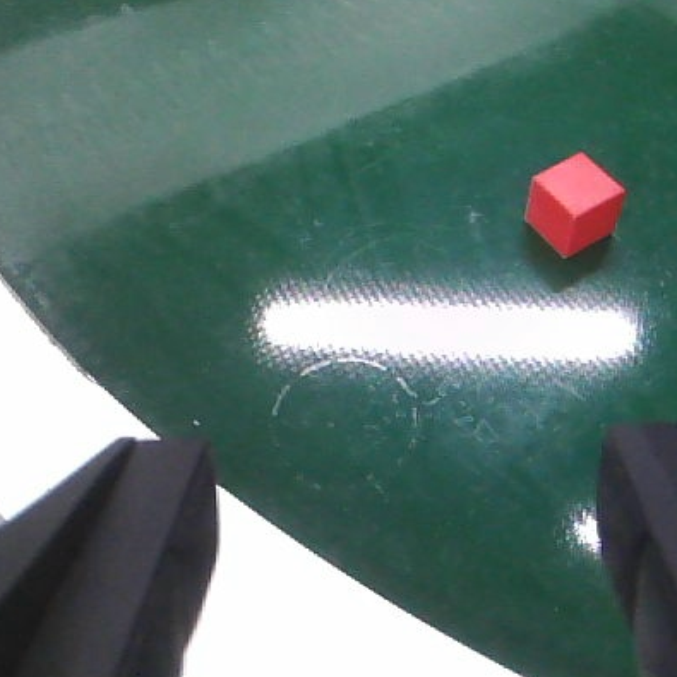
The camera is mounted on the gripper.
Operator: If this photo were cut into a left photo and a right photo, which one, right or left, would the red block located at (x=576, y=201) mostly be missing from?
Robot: left
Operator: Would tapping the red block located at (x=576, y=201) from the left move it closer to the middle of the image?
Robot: no
